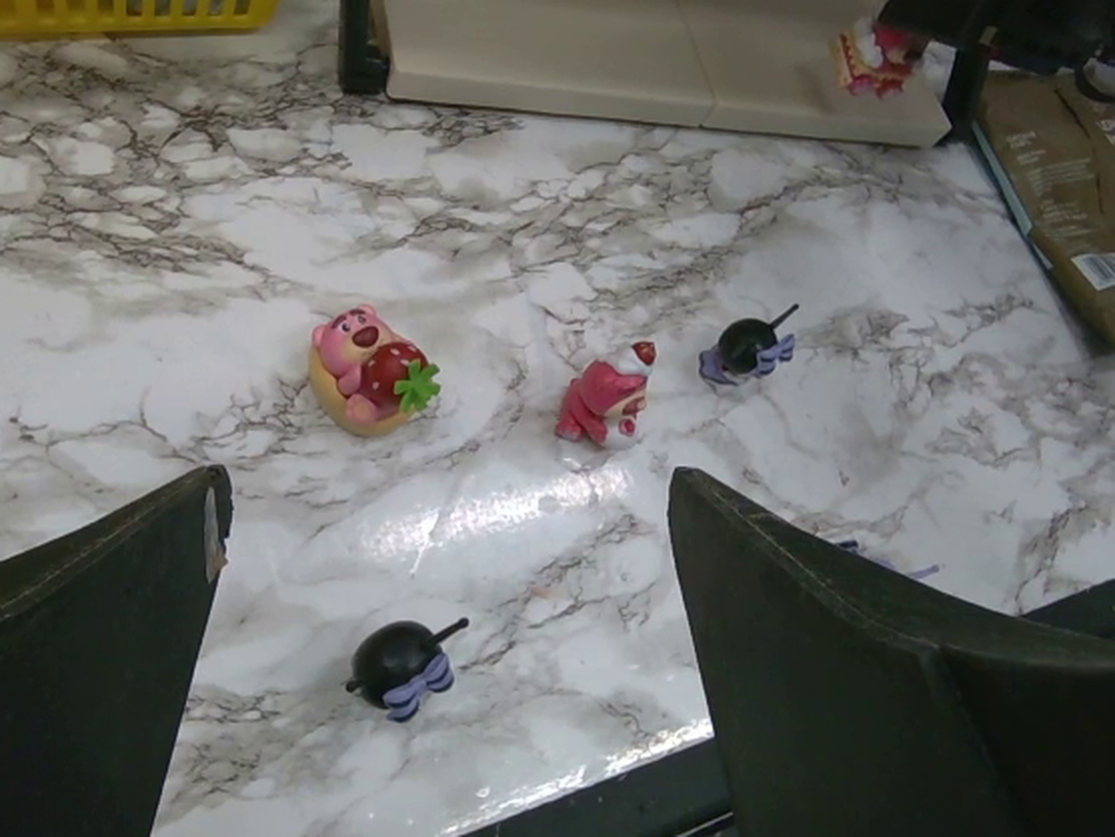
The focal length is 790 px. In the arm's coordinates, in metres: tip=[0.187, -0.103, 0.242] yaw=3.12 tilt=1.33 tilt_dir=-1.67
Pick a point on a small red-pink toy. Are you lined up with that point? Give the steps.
Small red-pink toy: pixel (605, 399)
Spot straight below the gripper: (303, 640)
Offset right in the picture ≈ 0.134 m
Offset up in the picture ≈ 0.117 m
Picture right, in the arm's axes = (cos(yaw), sin(yaw)) = (cos(3.12), sin(3.12)) = (-1.000, 0.022)
Picture up, in the arm's axes = (-sin(yaw), cos(yaw)) = (-0.022, -1.000)
Move = offset right × picture right + offset up × picture up = 0.134 × (-1.000, 0.022) + 0.117 × (-0.022, -1.000) = (-0.137, -0.114) m
Goal = tip + move = (0.187, -0.103) + (-0.137, -0.114) = (0.050, -0.217) m
Length of the move = √((-0.137)² + (-0.114)²) = 0.178 m
Lined up (within 0.02 m)? 0.178 ≥ 0.02, so no
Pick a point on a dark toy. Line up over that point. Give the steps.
Dark toy: pixel (747, 349)
Spot straight below the gripper: (303, 640)
Offset right in the picture ≈ 0.225 m
Offset up in the picture ≈ 0.160 m
Picture right, in the arm's axes = (cos(yaw), sin(yaw)) = (cos(3.12), sin(3.12)) = (-1.000, 0.022)
Picture up, in the arm's axes = (-sin(yaw), cos(yaw)) = (-0.022, -1.000)
Move = offset right × picture right + offset up × picture up = 0.225 × (-1.000, 0.022) + 0.160 × (-0.022, -1.000) = (-0.229, -0.155) m
Goal = tip + move = (0.187, -0.103) + (-0.229, -0.155) = (-0.042, -0.258) m
Length of the move = √((-0.229)² + (-0.155)²) = 0.277 m
Already lined up (within 0.02 m)? 0.277 ≥ 0.02, so no
